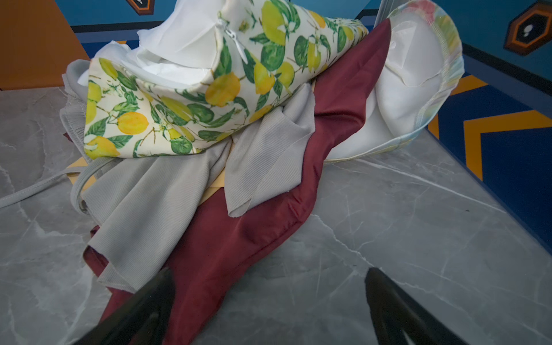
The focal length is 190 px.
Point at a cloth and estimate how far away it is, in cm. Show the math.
Pixel: (142, 214)
Edges: (94, 248), (314, 104)
Apparent size = sqrt((314 - 94)**2 + (248 - 104)**2) = 263 px
True size ~ 20.2 cm
Depth = focal length * true size / apparent size = 190 * 20.2 / 263 = 14.6 cm
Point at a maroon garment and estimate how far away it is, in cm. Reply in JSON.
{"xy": [223, 243], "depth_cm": 15.8}
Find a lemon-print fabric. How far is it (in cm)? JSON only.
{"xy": [279, 43], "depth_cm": 13.6}
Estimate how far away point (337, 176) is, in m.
0.21
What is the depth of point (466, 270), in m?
0.15
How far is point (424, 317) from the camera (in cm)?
6.3
